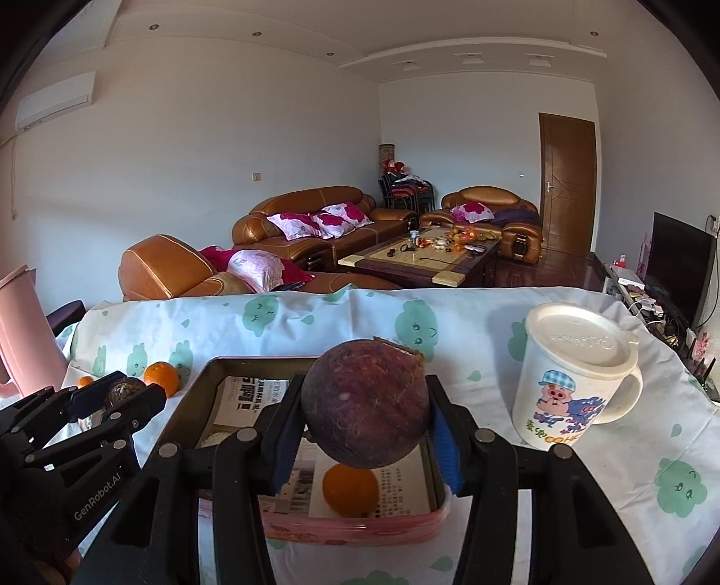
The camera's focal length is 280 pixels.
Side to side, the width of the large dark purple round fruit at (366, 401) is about 0.05 m.
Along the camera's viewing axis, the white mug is 0.13 m out.
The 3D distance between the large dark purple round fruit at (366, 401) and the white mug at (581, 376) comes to 0.14 m.
